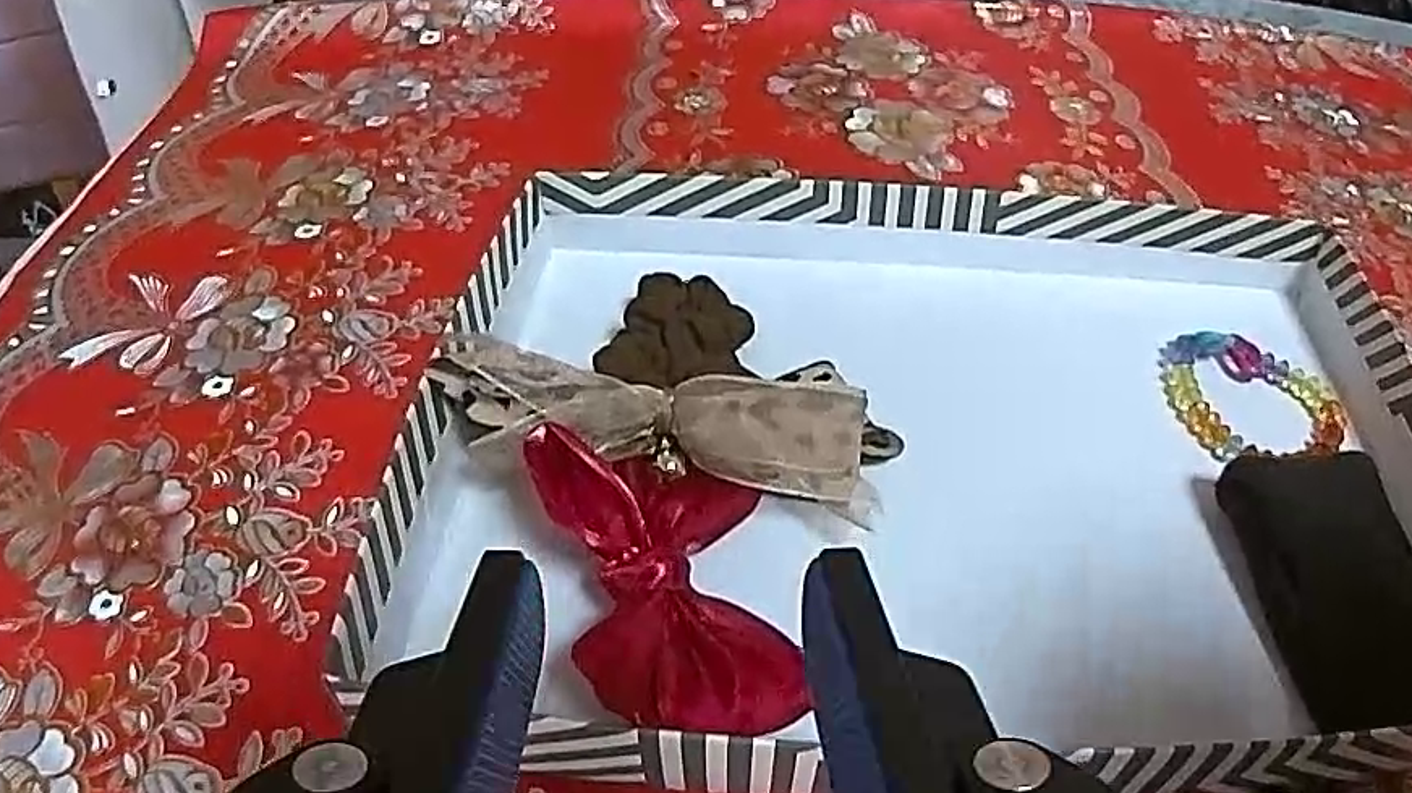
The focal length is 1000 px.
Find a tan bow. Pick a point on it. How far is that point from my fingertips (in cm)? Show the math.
Where the fingertips would meet: pixel (675, 582), depth ≈ 13.1 cm
Tan bow: pixel (778, 437), depth ≈ 28.1 cm
Forward = object depth - fingertip depth = 28.1 - 13.1 = 15.0 cm
Right of the fingertips ≈ 2.9 cm
Down from the fingertips ≈ -0.2 cm
Straight-line distance = √(forward² + right² + down²) = √(15.0² + 2.9² + (-0.2)²) = 15.3 cm
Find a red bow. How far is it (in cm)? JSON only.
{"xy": [671, 656], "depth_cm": 23.6}
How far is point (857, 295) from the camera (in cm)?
37.1
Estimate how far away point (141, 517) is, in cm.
30.3
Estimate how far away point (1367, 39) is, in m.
0.597
